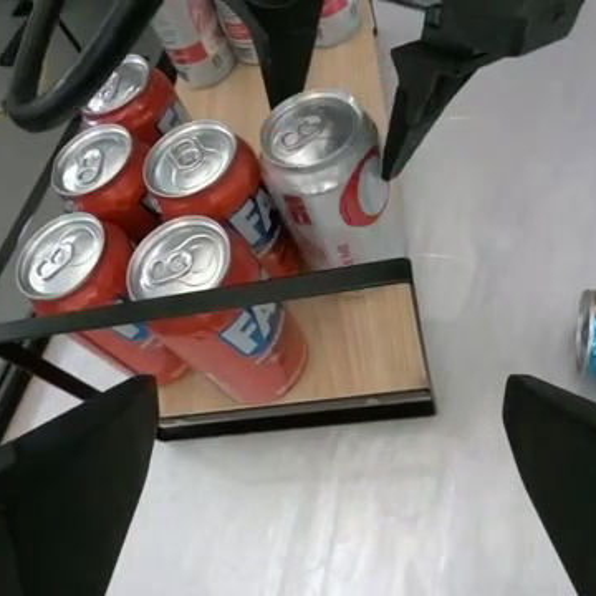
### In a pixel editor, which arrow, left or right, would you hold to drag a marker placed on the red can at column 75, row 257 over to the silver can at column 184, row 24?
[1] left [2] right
2

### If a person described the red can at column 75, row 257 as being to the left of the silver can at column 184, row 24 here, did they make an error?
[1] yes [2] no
2

